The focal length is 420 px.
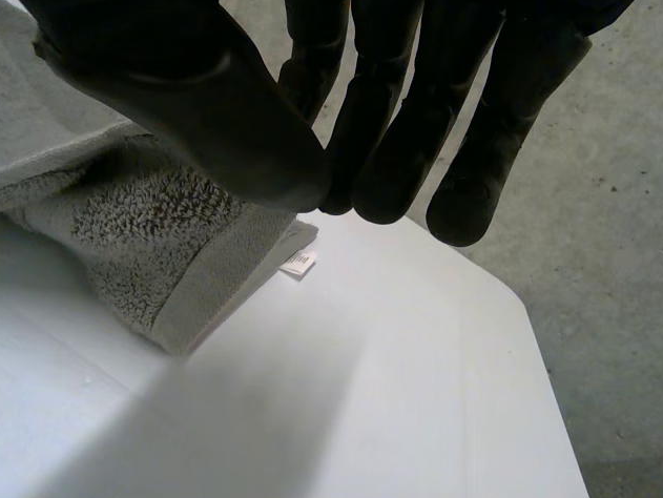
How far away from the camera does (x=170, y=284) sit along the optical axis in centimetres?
21.6

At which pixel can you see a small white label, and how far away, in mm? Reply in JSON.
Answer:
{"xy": [297, 265], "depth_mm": 379}

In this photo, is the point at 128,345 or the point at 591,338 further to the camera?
the point at 591,338

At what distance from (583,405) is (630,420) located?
0.254 ft

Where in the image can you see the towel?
(132, 239)

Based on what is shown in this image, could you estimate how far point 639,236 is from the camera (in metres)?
0.616

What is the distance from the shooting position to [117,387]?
0.202m

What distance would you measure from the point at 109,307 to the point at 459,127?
0.555 metres

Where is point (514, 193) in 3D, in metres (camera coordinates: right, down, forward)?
(0.284, -0.086, 0.643)

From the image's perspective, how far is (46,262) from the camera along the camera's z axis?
237 mm

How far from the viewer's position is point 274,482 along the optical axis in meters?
0.206

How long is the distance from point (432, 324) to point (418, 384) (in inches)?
4.11

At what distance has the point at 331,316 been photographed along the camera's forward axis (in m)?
0.344

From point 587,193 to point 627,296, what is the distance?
182 millimetres

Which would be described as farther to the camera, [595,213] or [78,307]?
[595,213]

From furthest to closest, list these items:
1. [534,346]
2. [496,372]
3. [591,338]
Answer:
[591,338]
[534,346]
[496,372]

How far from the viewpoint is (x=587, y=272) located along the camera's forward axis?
65.5cm

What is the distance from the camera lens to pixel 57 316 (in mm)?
215

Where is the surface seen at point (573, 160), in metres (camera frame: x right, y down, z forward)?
(0.354, -0.130, 0.605)
